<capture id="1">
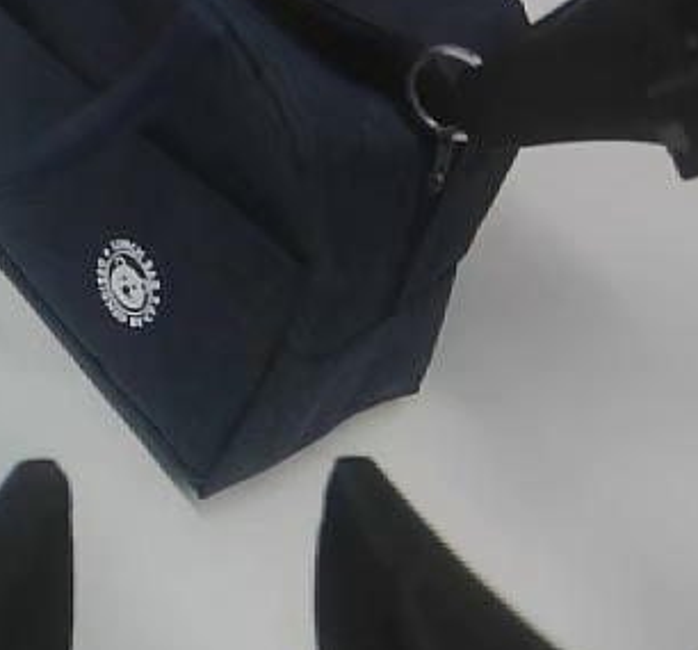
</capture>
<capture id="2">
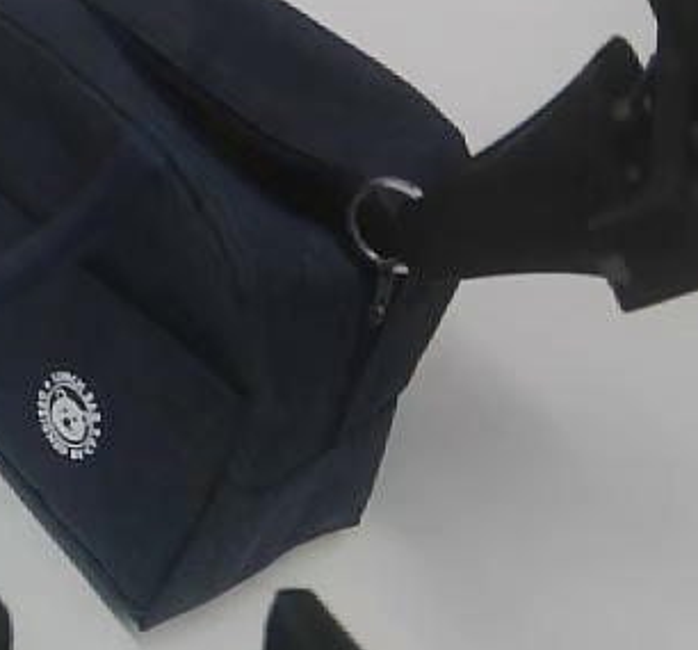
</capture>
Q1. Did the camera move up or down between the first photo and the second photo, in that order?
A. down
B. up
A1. B

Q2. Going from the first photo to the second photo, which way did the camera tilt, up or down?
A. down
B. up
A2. B

